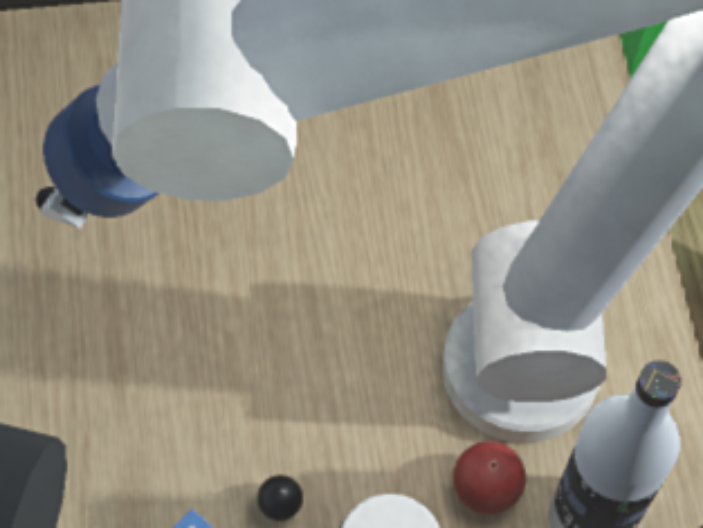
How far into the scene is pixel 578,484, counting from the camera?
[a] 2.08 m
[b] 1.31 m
b
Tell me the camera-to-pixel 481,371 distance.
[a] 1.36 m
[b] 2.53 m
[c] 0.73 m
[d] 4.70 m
a
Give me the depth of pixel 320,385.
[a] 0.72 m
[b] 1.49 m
b
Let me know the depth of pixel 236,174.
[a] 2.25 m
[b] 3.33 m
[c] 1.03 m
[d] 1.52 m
c
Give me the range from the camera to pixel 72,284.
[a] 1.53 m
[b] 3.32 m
a
